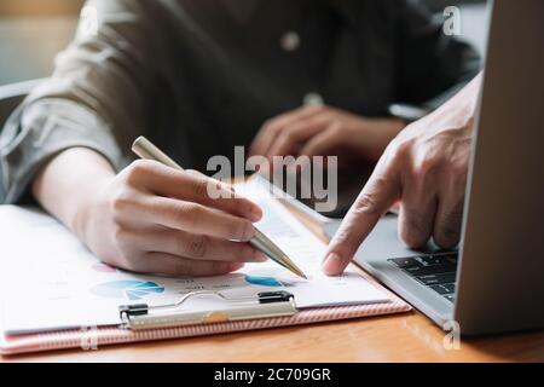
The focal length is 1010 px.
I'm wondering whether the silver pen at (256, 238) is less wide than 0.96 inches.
yes
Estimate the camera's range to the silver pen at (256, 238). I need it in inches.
24.0 inches
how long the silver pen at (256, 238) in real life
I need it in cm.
13.5 centimeters
